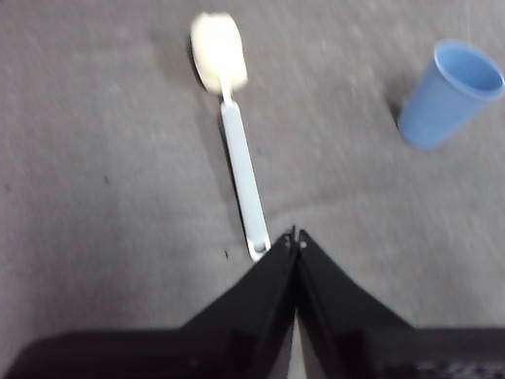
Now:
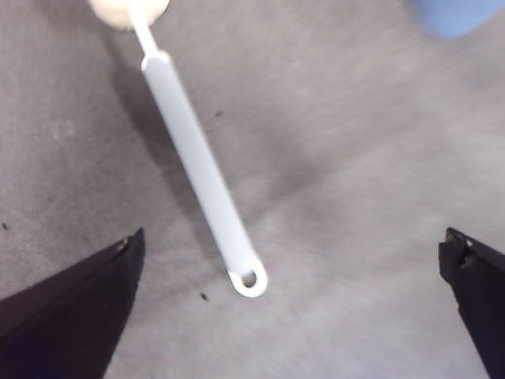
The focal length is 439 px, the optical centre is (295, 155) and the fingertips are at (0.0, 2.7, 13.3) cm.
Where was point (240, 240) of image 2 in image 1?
[260, 223]
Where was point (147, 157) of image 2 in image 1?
[208, 164]
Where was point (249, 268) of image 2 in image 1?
[262, 241]
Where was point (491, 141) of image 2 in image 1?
[439, 212]
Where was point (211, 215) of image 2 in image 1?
[245, 204]
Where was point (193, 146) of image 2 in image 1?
[242, 161]
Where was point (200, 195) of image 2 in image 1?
[239, 190]
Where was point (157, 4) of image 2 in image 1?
[238, 78]
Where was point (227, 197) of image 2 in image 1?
[257, 196]
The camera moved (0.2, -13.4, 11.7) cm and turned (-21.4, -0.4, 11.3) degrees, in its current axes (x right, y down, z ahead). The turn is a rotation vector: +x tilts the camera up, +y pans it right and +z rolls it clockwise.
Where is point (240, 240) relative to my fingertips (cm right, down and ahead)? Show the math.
In image 1: (260, 223)
Lens distortion: small
With the camera's turn undone = (260, 223) rotated by (21.4, 0.4, -11.3) degrees = (260, 63)
Disparity in y = 63 - 240 = -177 px
Pixels from centre = 63 - 155 = -92 px
Depth = (focal length · move down - pixels from centre · move ahead) / disparity = (439 · (-13.4) - (-92) · 11.7) / (-177) = (-5882.6 - (-1076.4)) / (-177) = -4806.2 / (-177) = 27.2 cm
Right of the camera = (x - centre x) · depth / focal length = (240 - 295) · 27.2 / 439 = -3.4 cm
Down from the camera = (y - centre y) · depth / focal length = (240 - 155) · 27.2 / 439 = 5.3 cm
From the fingertips = (right, down, depth) - fingertips = (-3.4, 5.3, 27.2) - (0.0, 2.7, 13.3) = (-3.4, 2.6, 13.9) cm
Would the fingertips close on that exact spot? no
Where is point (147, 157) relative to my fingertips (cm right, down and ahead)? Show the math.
In image 1: (208, 164)
Lens distortion: small
With the camera's turn undone = (208, 164) rotated by (21.4, 0.4, -11.3) degrees = (193, 13)
Disparity in y = 13 - 157 = -144 px
Pixels from centre = 13 - 155 = -142 px
Depth = (focal length · move down - pixels from centre · move ahead) / disparity = (439 · (-13.4) - (-142) · 11.7) / (-144) = (-5882.6 - (-1661.4)) / (-144) = -4221.2 / (-144) = 29.3 cm
Right of the camera = (x - centre x) · depth / focal length = (147 - 295) · 29.3 / 439 = -9.9 cm
Down from the camera = (y - centre y) · depth / focal length = (157 - 155) · 29.3 / 439 = 0.1 cm
From the fingertips = (right, down, depth) - fingertips = (-9.9, 0.1, 29.3) - (0.0, 2.7, 13.3) = (-9.9, -2.6, 16.0) cm
Would the fingertips close on that exact spot? no
